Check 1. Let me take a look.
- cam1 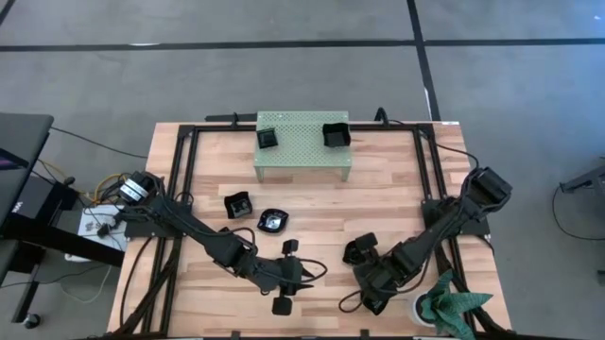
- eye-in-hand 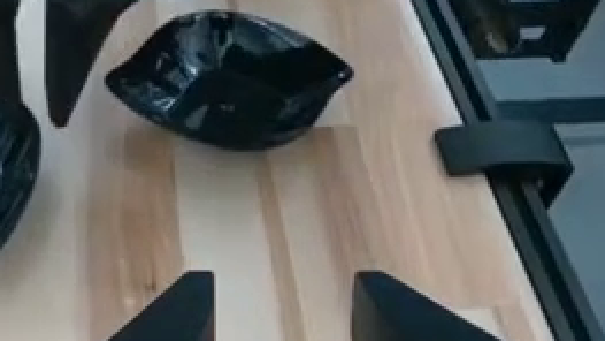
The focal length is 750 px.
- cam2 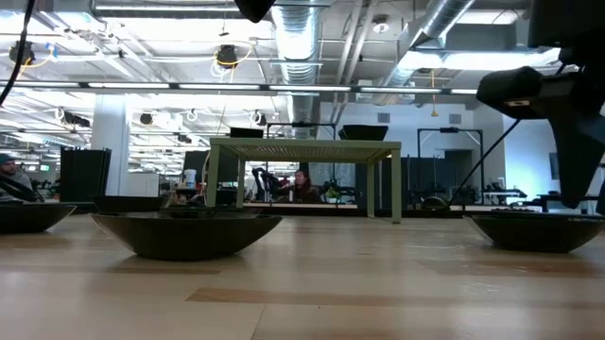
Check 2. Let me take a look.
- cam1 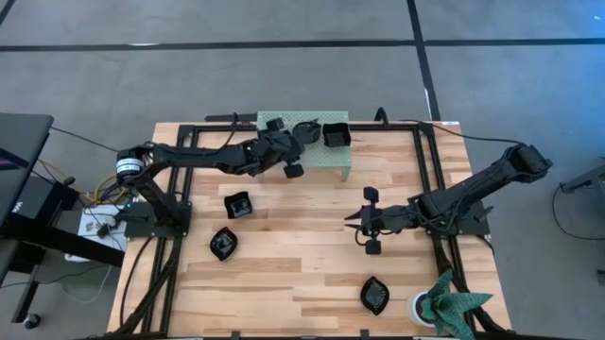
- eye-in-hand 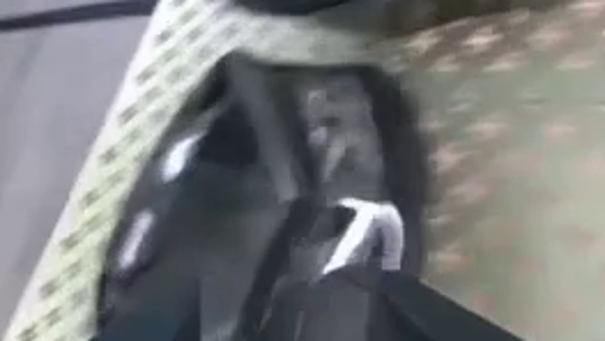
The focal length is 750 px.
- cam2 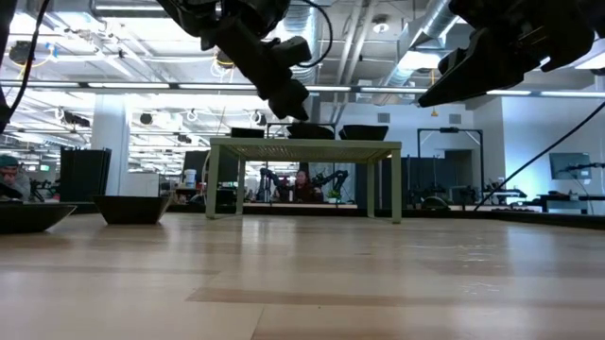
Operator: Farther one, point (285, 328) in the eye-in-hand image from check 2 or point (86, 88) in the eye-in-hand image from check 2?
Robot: point (86, 88) in the eye-in-hand image from check 2
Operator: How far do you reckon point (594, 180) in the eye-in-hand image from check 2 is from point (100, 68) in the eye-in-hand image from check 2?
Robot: 2190 mm
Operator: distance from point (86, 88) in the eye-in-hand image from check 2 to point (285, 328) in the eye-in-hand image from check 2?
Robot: 2187 mm
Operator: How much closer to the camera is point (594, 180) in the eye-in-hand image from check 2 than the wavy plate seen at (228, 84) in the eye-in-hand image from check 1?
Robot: 186 mm
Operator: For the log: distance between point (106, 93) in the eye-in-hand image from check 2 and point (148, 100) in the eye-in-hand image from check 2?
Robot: 1953 mm
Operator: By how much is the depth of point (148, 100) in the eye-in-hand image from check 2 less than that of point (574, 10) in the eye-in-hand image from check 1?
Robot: 401 mm
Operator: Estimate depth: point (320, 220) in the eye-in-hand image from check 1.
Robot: 326 mm
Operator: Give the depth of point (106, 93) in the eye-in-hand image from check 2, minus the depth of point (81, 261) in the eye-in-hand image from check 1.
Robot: 1824 mm
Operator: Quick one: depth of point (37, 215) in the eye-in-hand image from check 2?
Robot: 2031 mm
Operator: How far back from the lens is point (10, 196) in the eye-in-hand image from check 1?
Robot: 281 mm
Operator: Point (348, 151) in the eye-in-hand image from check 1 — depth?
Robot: 353 mm
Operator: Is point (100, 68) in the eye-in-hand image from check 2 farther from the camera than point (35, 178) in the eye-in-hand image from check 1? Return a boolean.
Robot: true
